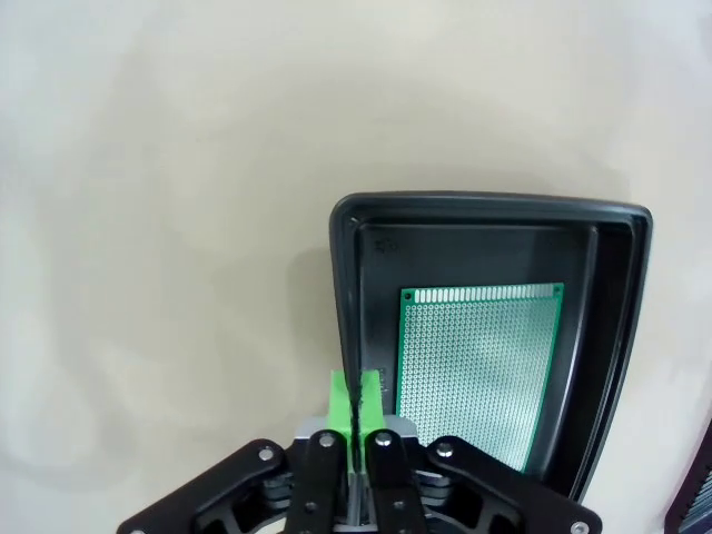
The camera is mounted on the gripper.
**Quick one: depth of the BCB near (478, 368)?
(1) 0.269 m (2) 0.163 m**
(2) 0.163 m

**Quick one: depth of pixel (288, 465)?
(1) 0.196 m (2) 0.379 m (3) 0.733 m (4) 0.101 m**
(4) 0.101 m

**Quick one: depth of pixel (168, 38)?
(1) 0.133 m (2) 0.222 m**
(1) 0.133 m

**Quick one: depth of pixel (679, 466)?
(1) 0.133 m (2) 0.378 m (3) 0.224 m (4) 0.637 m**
(3) 0.224 m

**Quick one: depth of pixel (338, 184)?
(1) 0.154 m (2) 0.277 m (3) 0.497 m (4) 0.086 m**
(1) 0.154 m

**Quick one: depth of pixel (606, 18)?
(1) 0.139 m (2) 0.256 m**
(1) 0.139 m

